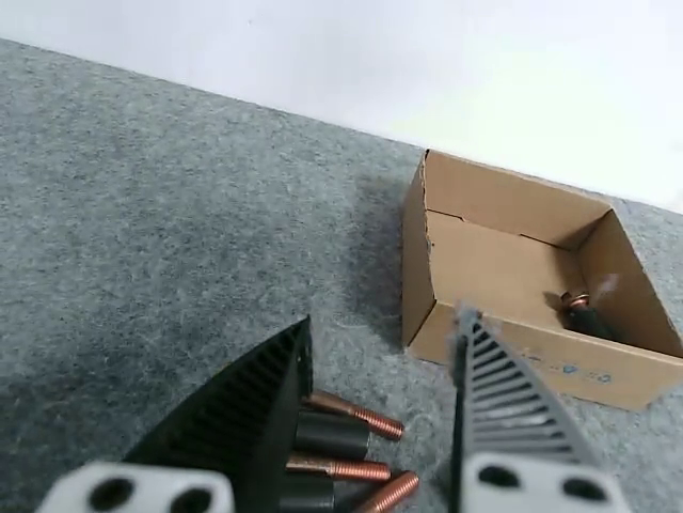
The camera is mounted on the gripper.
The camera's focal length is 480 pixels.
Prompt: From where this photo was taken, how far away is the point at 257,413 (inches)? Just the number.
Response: 3.8

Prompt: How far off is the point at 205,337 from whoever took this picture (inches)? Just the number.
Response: 10.0

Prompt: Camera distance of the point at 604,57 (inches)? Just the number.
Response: 17.5

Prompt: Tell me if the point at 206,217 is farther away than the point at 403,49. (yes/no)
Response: No.

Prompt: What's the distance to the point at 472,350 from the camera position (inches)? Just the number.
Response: 4.4

